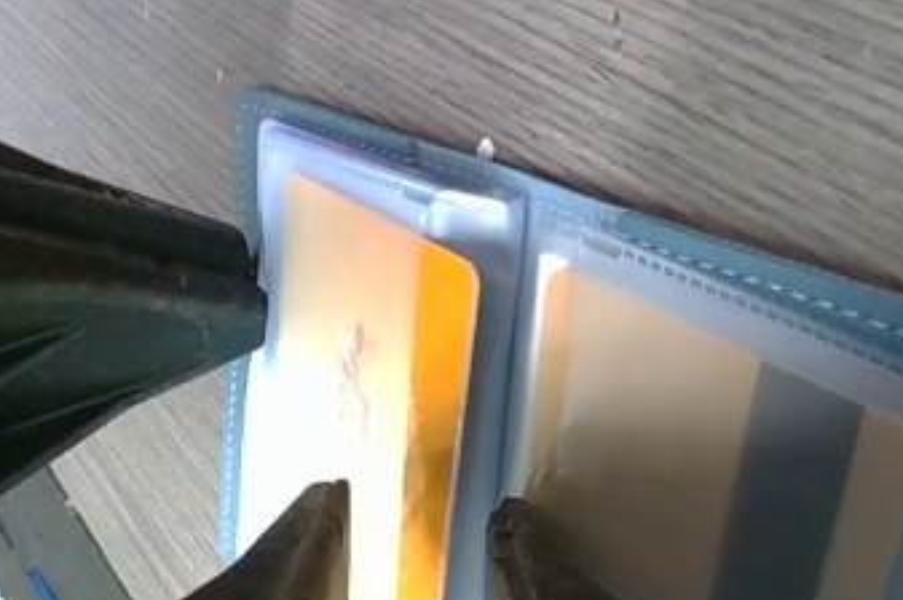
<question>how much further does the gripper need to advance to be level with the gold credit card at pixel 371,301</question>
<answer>About 1.1 inches.</answer>
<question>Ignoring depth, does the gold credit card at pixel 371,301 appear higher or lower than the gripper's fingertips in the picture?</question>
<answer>Higher.</answer>
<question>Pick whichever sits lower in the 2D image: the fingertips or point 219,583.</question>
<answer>Point 219,583.</answer>
